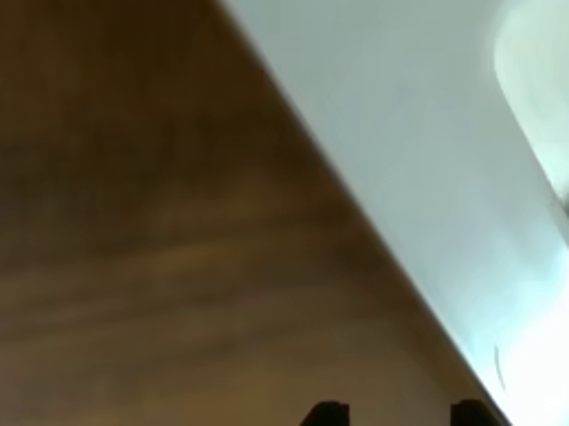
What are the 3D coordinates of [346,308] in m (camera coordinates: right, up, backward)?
(0.011, -0.017, -0.130)

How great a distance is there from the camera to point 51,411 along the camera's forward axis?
12.7 cm

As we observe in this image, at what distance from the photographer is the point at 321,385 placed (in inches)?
5.27

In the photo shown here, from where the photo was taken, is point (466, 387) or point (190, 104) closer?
point (190, 104)

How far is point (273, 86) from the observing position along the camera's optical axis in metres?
0.116

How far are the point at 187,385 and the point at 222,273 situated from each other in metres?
0.021

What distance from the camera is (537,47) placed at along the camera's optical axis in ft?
0.368

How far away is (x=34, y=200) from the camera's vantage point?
0.116 m

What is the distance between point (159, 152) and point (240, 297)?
2.8 centimetres

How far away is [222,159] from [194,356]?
0.035m

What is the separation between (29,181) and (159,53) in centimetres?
2.7

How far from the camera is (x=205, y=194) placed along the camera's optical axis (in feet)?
0.392

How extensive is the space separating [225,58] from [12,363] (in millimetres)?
60

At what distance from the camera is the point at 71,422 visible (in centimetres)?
12.8

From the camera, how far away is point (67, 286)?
0.397 ft

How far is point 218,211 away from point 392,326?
3.9cm

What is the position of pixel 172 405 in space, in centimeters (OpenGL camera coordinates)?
(-1.9, -3.3, -13.0)

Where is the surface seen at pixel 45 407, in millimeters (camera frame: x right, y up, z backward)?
(-39, -32, -127)

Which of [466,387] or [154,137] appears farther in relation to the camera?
[466,387]

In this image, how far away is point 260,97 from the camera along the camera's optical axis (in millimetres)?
116
